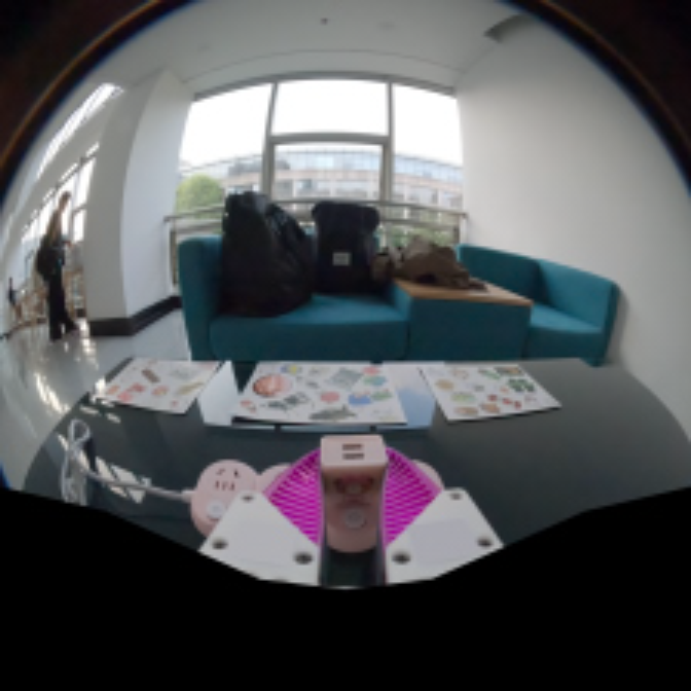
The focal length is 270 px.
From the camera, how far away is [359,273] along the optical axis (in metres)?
1.102

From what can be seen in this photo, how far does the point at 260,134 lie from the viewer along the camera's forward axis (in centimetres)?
224.6

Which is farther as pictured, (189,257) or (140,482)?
(189,257)

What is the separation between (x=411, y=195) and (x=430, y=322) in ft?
8.017

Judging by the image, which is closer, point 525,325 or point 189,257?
point 189,257

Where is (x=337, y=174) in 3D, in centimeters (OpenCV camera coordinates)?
(-9.0, -185.9, 252.5)

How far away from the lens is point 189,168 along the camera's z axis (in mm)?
2315

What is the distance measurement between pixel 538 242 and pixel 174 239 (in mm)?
3594

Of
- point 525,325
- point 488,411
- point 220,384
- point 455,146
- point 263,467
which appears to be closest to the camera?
point 263,467

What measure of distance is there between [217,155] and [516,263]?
10.588ft

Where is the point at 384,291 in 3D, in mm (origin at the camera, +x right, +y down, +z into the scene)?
(155, -217, 1081)

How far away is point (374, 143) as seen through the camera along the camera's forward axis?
236.3 cm

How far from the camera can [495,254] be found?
4.359 feet

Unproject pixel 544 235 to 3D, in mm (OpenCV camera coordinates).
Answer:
(1357, -743, 1347)

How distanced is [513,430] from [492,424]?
0.032 m

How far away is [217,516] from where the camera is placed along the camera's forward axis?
14.2cm

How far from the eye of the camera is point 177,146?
2.040m

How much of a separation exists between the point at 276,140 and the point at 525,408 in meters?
3.282

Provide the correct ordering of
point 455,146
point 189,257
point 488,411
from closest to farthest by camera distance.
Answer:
point 488,411 < point 189,257 < point 455,146

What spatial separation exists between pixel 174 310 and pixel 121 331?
2.782ft

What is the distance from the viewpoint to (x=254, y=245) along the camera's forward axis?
2.337 ft

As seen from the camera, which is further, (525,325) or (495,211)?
(495,211)

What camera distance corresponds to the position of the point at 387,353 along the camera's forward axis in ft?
2.572
